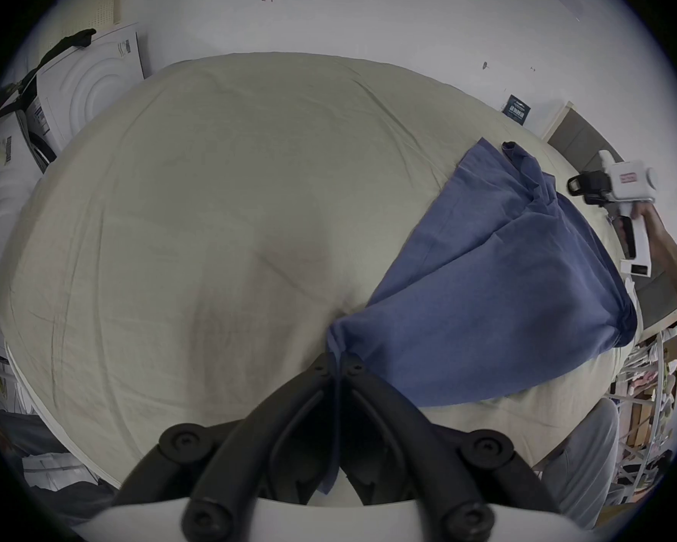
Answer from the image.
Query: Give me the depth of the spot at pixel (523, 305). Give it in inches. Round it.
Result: That's 6 inches.
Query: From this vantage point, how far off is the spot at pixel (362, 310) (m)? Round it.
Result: The spot at pixel (362, 310) sits about 0.13 metres away.
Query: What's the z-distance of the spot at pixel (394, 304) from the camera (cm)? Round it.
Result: Around 14 centimetres.
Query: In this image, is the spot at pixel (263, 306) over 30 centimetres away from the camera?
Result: No.
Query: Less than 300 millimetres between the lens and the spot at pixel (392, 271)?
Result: Yes.
